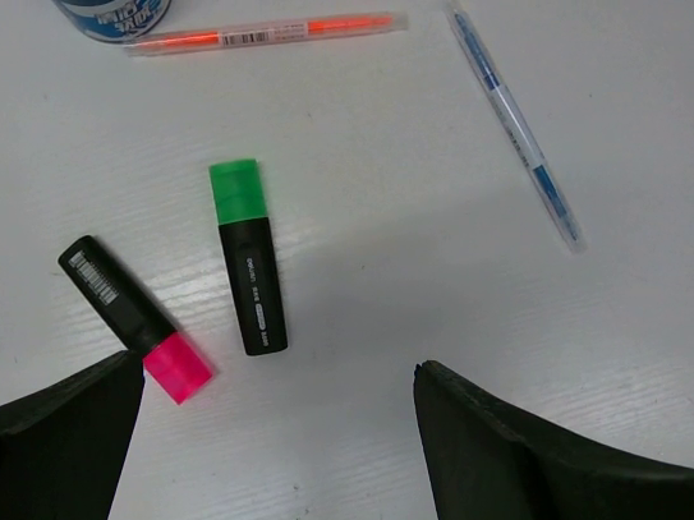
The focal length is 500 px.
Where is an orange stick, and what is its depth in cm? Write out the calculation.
Location: (270, 31)
Endpoints: (127, 48), (403, 19)
Span in the image = √((403 − 127)² + (48 − 19)²) = 278 px
Actual span ≈ 15.1 cm
Distance from the camera = focal length × actual span ÷ span in the image = 500 × 15.1 ÷ 278 = 27.2 cm
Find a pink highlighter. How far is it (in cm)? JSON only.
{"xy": [136, 320], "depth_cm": 27.0}
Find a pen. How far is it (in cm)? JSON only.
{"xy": [519, 122], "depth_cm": 27.1}
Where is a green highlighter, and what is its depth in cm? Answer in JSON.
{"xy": [248, 262], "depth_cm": 26.7}
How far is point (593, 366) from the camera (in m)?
0.283
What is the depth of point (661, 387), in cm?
28.3
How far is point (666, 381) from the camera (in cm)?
28.3
